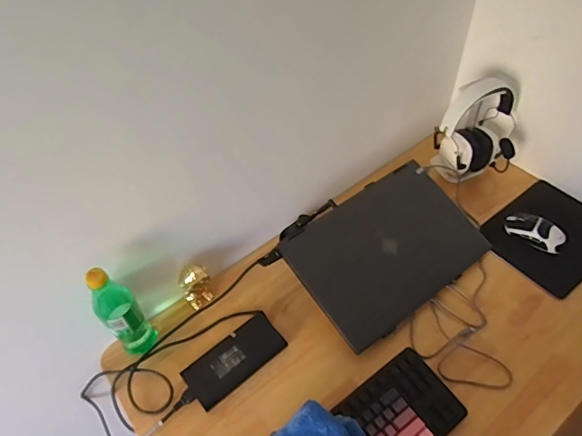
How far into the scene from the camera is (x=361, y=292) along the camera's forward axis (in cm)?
85.4

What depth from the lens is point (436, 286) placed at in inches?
34.95

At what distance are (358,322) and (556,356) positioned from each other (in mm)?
347

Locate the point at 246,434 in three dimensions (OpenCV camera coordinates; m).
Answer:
(-0.073, 0.354, 0.733)

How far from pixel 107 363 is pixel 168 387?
124mm

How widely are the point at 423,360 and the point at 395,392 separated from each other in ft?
0.280

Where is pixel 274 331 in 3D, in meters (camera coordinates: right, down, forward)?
(-0.030, 0.209, 0.829)

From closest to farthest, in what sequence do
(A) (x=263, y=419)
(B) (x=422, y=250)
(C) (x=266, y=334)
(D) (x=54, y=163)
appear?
(A) (x=263, y=419), (C) (x=266, y=334), (B) (x=422, y=250), (D) (x=54, y=163)

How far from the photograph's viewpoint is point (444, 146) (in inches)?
40.12

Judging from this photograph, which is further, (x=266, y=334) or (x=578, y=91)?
(x=578, y=91)

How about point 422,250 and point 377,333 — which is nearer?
point 377,333

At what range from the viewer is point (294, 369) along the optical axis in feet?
2.581

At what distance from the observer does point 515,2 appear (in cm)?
86.3

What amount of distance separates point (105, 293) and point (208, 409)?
0.258 metres

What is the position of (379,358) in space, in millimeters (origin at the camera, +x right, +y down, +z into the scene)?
(158, 250, 799)

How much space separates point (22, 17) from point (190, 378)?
102.8cm

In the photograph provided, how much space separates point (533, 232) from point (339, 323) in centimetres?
44.7

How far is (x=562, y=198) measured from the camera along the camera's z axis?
1.024 metres

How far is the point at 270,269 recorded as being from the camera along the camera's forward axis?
91.2 cm

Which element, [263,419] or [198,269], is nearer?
[263,419]

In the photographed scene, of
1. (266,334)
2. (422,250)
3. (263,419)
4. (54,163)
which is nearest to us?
(263,419)

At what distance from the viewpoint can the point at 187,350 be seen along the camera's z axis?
837 millimetres

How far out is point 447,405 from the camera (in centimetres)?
72.3
